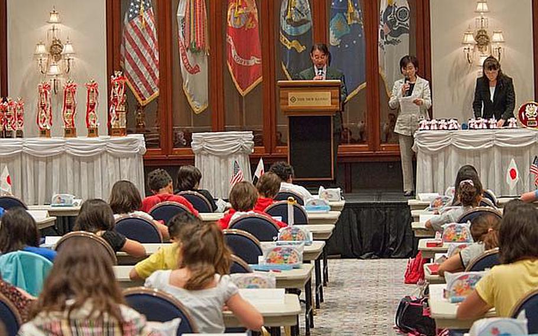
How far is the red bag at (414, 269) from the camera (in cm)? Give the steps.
Edge pixels: (419, 250), (412, 284)
Actual size: about 30.5 cm
Size in pixels = sqrt((419 - 412)^2 + (284 - 250)^2) = 35 px
Focal length: about 1550 px
Distance from the camera = focal length * actual size / size in pixels = 1550 * 30.5 / 35 = 1350.7 cm
